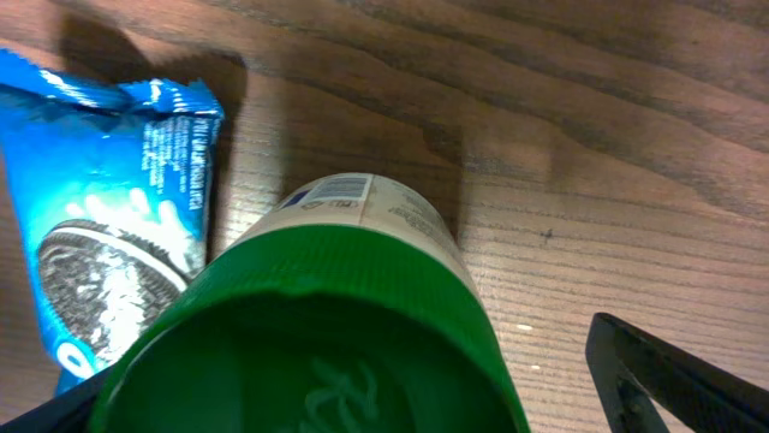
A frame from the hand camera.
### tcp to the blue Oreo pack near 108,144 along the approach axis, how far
Something like 1.2 inches.

